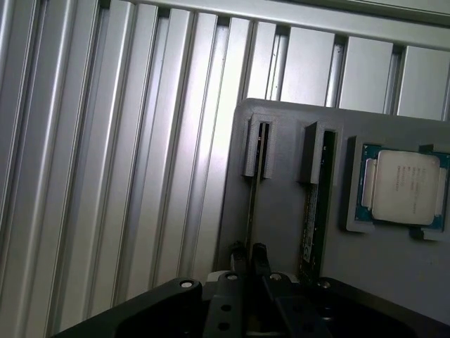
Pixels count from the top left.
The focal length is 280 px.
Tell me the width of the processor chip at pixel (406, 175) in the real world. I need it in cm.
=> 4 centimeters
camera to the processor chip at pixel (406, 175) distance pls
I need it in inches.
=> 6 inches
